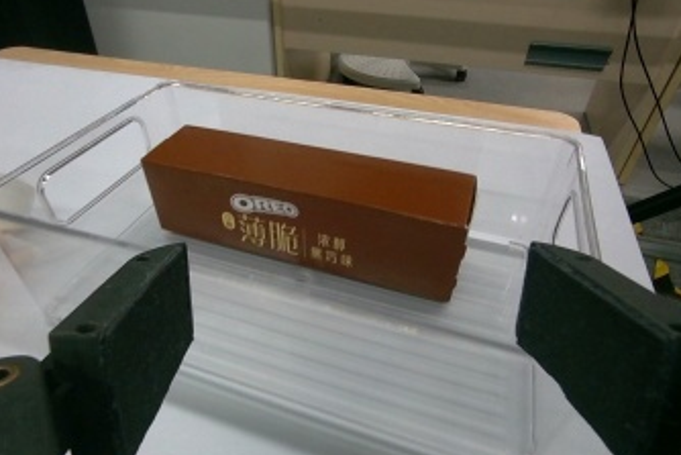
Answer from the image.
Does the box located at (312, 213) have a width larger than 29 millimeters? Yes.
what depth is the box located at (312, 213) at That's 233 millimeters.
